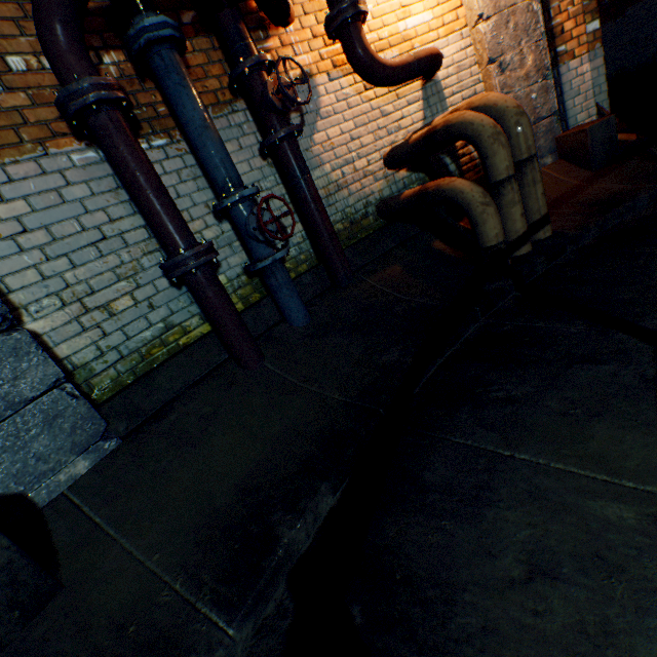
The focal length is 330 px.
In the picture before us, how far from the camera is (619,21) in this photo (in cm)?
855

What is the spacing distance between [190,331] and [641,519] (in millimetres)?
2631

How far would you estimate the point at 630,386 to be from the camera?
1413 millimetres

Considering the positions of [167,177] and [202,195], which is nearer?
[167,177]

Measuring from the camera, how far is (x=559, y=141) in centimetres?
381

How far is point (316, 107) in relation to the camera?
3.14m

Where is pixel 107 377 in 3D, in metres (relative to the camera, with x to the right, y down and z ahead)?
(-1.47, 0.32, 2.18)

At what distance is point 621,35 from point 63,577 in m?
14.5

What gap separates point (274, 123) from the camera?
263 centimetres

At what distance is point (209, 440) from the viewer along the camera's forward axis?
2031 mm

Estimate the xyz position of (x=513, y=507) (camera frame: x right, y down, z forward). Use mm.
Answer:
(670, 648, 1188)

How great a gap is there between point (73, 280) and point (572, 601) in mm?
2788

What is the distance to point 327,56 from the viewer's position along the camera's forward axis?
3.12m

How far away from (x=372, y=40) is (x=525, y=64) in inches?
67.7

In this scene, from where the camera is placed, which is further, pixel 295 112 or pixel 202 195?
pixel 295 112

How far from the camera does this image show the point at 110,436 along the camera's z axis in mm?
2012

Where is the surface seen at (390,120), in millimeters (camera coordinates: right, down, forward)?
(660, -2209, 3490)

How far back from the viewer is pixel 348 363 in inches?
92.7

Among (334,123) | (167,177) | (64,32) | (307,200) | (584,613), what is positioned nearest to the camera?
(584,613)

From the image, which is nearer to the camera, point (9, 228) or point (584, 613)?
point (584, 613)

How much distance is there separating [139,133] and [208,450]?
2.26 meters

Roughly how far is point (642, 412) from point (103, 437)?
2.71m

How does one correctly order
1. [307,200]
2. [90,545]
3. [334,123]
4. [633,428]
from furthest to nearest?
1. [334,123]
2. [307,200]
3. [90,545]
4. [633,428]
